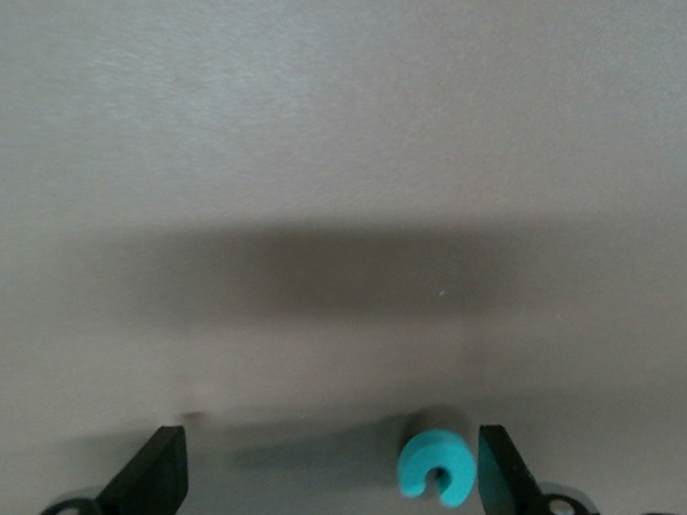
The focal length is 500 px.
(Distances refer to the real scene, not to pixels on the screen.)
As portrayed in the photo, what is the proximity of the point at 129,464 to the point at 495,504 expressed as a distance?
0.095 meters

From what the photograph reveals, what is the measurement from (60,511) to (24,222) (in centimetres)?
8.0

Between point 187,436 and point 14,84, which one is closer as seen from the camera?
point 14,84

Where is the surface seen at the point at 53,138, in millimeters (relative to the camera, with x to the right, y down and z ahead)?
(-81, -33, 140)

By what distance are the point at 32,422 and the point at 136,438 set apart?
0.030 meters

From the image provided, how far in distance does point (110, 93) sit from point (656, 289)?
7.14 inches

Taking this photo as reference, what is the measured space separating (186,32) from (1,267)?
0.280ft

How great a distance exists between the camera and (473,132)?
0.148m

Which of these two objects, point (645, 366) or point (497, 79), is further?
point (645, 366)

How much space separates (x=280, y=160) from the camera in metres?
0.146

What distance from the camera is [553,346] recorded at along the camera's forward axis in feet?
0.536

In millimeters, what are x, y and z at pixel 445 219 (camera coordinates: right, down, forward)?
(32, -12, 153)

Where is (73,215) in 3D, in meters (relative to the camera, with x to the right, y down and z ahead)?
(-0.077, -0.012, 0.144)

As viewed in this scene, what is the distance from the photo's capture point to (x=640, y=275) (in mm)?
161

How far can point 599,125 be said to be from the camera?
0.151m

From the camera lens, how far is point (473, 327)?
6.29 inches

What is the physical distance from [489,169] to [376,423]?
0.294 ft

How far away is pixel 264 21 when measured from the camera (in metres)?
0.138

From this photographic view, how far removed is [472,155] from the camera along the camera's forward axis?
0.491ft

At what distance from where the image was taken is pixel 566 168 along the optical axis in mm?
152

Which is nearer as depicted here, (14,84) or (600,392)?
(14,84)
